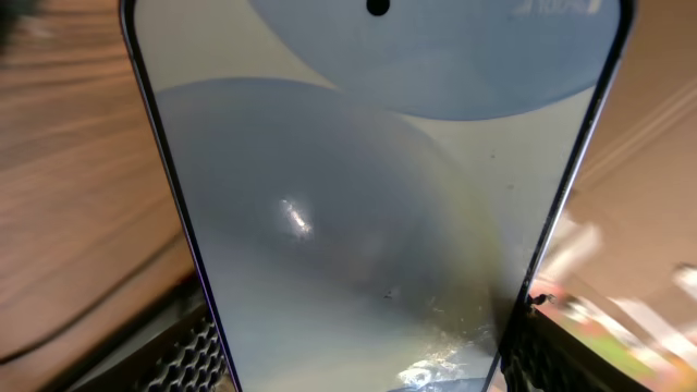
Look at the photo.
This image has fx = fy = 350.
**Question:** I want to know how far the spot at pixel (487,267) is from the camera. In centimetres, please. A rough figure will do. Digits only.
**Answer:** 7

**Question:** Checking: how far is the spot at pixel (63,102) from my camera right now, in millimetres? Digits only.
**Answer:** 163

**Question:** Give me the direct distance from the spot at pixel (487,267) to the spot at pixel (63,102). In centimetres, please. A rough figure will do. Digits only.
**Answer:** 19

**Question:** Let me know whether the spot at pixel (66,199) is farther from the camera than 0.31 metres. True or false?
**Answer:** False.

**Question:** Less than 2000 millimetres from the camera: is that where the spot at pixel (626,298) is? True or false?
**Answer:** True.

